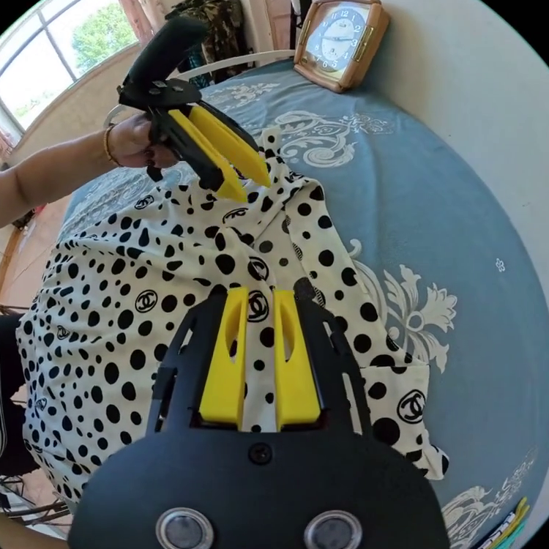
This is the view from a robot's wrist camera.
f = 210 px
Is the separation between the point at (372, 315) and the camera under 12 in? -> yes
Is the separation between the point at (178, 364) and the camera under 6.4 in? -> yes
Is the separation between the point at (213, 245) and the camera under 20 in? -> yes
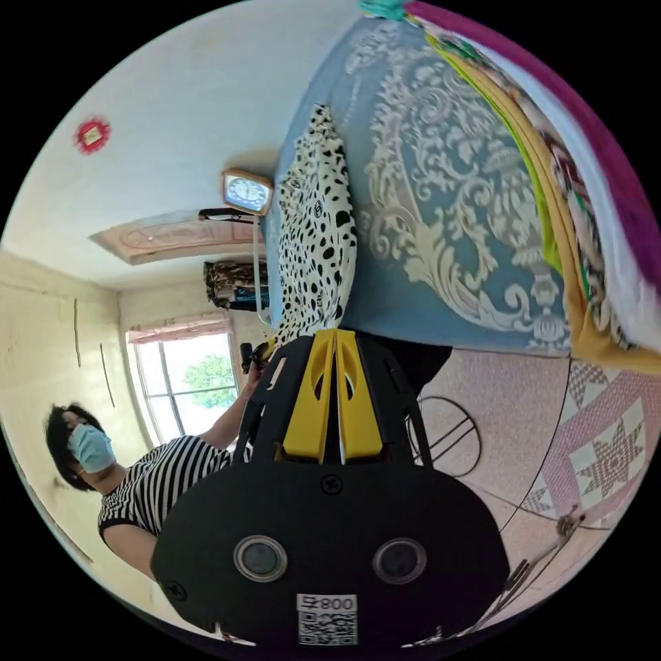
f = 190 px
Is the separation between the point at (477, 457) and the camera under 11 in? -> no
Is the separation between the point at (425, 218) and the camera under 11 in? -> yes
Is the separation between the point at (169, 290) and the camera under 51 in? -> no
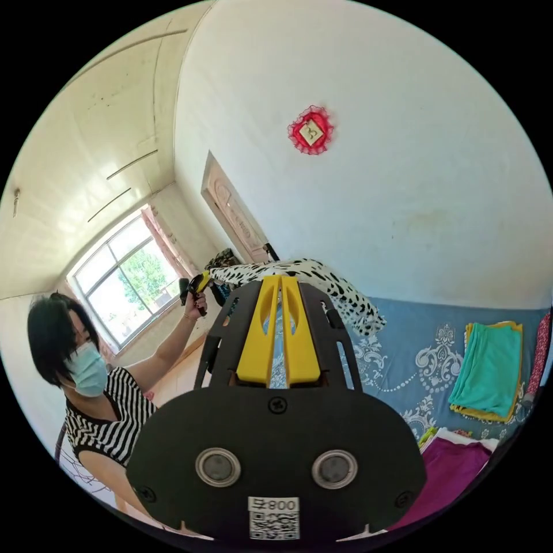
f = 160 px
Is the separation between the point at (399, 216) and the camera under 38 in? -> yes
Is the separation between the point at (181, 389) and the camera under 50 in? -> no
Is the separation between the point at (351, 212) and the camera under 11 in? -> no
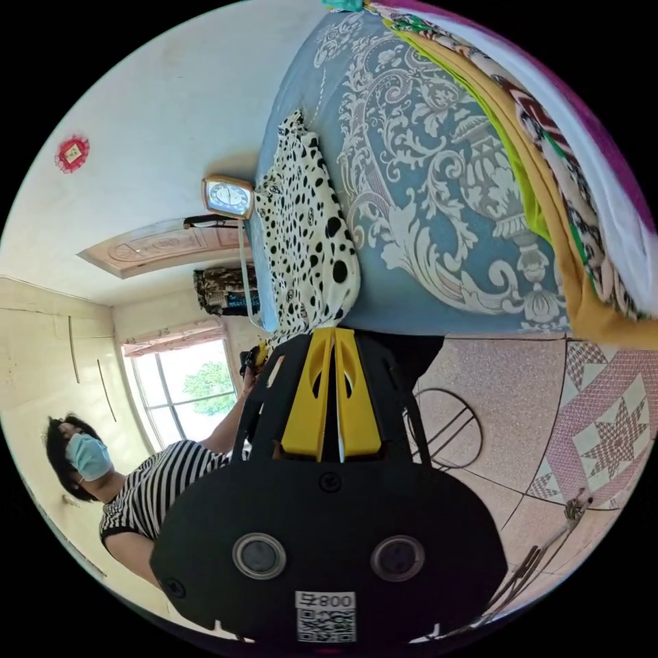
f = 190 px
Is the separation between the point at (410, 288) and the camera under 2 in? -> no
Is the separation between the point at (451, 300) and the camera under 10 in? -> yes
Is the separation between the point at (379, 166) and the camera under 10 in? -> yes
